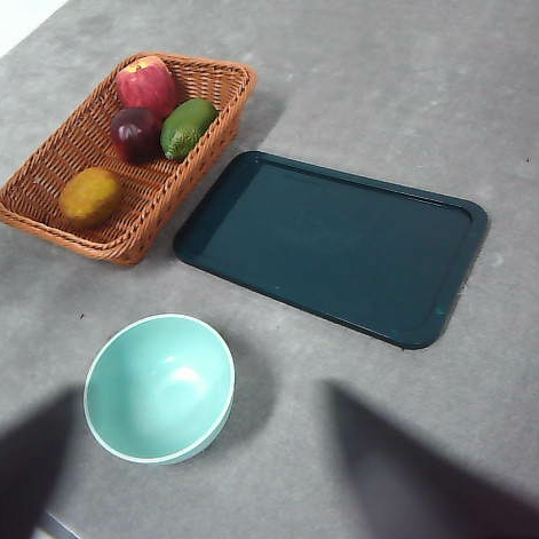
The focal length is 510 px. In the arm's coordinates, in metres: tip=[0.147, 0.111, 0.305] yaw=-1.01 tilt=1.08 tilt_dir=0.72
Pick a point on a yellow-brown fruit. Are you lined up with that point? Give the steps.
Yellow-brown fruit: pixel (90, 196)
Where the gripper would land, going straight down: below the image
Offset right in the image ≈ -0.180 m
Offset up in the image ≈ 0.345 m
Image right, in the arm's axes = (cos(yaw), sin(yaw)) = (cos(-1.01), sin(-1.01)) = (0.532, -0.847)
Image up, in the arm's axes = (-sin(yaw), cos(yaw)) = (0.847, 0.532)
Move = offset right * image right + offset up * image up = -0.180 * (0.532, -0.847) + 0.345 * (0.847, 0.532) = (0.196, 0.336) m
New position = tip + move = (0.147, 0.111) + (0.196, 0.336) = (0.343, 0.447) m
Distance to move = sqrt(0.196^2 + 0.336^2) = 0.389 m
Lined up (within 0.02 m)? 0.389 >= 0.02, so no
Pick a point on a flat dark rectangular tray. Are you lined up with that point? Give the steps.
Flat dark rectangular tray: pixel (330, 245)
Where the gripper would land, going straight down: below the image
Offset right in the image ≈ 0.049 m
Offset up in the image ≈ 0.277 m
Image right, in the arm's axes = (cos(yaw), sin(yaw)) = (cos(-1.01), sin(-1.01)) = (0.532, -0.847)
Image up, in the arm's axes = (-sin(yaw), cos(yaw)) = (0.847, 0.532)
Move = offset right * image right + offset up * image up = 0.049 * (0.532, -0.847) + 0.277 * (0.847, 0.532) = (0.261, 0.106) m
New position = tip + move = (0.147, 0.111) + (0.261, 0.106) = (0.408, 0.217) m
Distance to move = sqrt(0.261^2 + 0.106^2) = 0.282 m
Lined up (within 0.02 m)? 0.282 >= 0.02, so no
